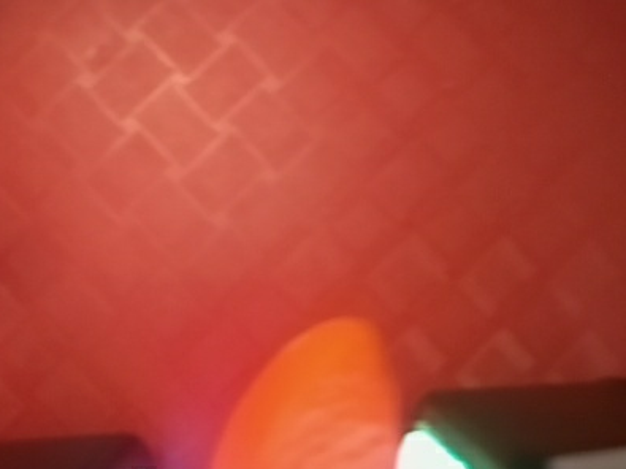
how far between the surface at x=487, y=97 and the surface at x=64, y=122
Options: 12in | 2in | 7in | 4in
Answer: 2in
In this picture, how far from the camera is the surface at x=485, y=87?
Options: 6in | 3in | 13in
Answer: 3in
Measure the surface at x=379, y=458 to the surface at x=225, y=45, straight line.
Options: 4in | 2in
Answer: 2in
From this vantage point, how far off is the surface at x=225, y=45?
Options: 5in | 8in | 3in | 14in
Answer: 3in
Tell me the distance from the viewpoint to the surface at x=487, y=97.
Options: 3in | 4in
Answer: 3in
